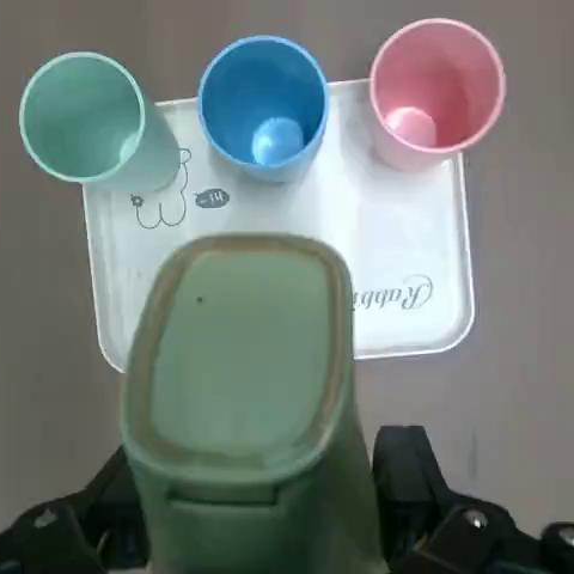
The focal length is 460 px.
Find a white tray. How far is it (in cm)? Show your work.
Position in the image: (396, 226)
Endpoints: (88, 242), (466, 210)
Size in pixels = sqrt((466 - 88)^2 + (242 - 210)^2) = 379 px
Actual size: about 30.9 cm
Depth = focal length * actual size / size in pixels = 460 * 30.9 / 379 = 37.5 cm
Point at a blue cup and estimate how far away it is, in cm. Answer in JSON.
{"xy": [263, 92], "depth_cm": 32.9}
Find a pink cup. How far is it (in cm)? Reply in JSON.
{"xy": [439, 80], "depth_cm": 32.3}
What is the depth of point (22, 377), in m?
0.395
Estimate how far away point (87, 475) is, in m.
0.396
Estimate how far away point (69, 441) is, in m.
0.395
